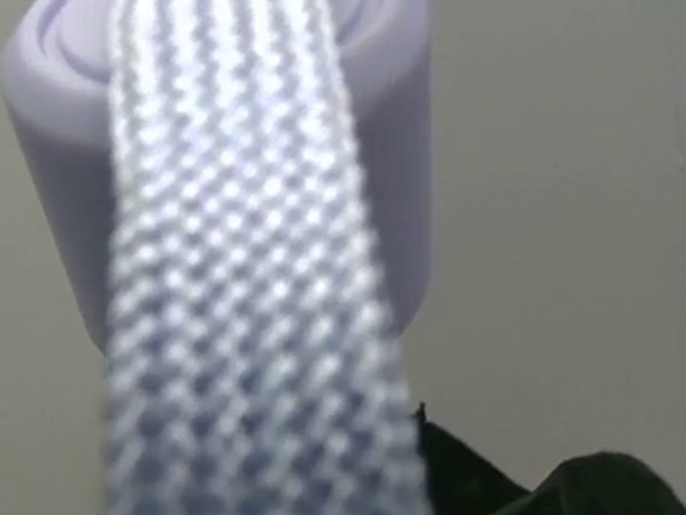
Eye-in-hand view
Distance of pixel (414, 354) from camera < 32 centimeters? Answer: no
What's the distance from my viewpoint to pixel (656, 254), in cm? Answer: 71.7 centimeters
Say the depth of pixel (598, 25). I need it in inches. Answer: 25.4 inches
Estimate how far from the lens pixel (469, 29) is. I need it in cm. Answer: 63.2 centimeters
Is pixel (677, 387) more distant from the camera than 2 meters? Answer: no
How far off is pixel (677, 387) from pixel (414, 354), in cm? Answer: 25.1 centimeters
